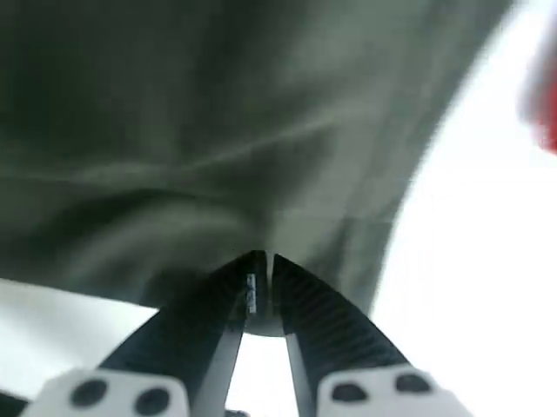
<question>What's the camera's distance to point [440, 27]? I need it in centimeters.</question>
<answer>Around 11.3 cm.</answer>
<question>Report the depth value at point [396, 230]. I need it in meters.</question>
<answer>Depth: 0.151 m.</answer>
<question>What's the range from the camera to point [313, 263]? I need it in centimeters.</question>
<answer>Roughly 15.8 cm from the viewpoint.</answer>
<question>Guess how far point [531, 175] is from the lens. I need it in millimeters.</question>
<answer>Close to 134 mm.</answer>
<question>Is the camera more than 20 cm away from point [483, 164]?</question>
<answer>No.</answer>
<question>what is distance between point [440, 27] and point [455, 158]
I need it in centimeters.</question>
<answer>It's about 4.3 cm.</answer>
